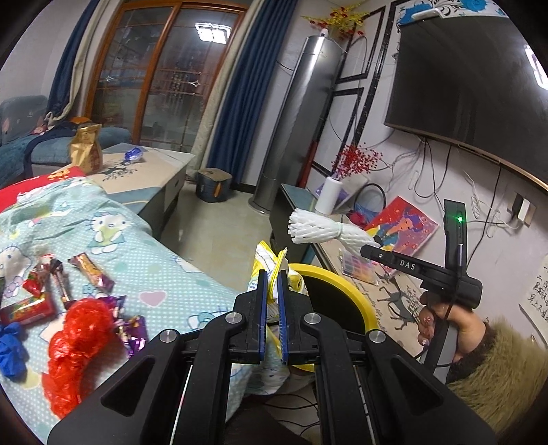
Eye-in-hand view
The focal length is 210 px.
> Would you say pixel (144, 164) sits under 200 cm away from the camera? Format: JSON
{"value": true}
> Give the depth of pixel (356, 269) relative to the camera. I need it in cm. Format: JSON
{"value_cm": 64.8}
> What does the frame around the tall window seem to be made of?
Brown wood
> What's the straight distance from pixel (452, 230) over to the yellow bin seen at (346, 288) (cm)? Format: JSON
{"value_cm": 33.0}
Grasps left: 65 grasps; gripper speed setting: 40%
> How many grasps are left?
There are 65 grasps left.
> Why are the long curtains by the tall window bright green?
They aren't green; the long curtains there are dark blue and beige.
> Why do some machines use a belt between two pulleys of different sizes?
It changes the speed and torque passed from one shaft to the other.
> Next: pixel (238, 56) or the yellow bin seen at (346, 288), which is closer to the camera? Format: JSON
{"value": "yellow bin seen at (346, 288)"}
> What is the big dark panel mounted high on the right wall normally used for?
It's a screen, normally used for showing video or other images.
